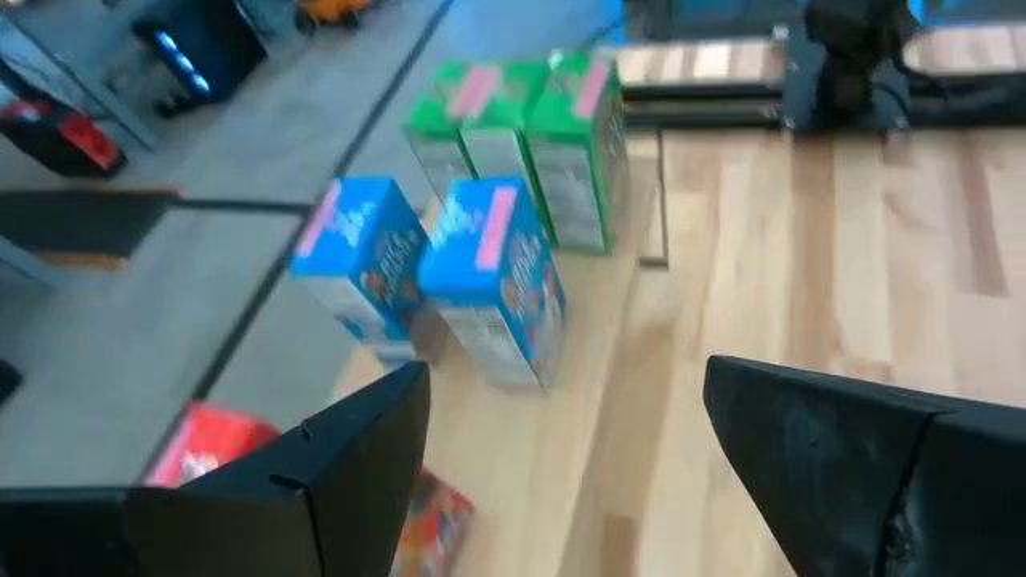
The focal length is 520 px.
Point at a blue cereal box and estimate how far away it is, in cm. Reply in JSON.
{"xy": [489, 278], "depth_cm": 25.4}
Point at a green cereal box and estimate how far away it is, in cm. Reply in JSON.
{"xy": [433, 121], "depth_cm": 34.7}
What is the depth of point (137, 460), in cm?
168.4
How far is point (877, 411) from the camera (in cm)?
6.6
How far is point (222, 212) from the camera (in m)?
2.357
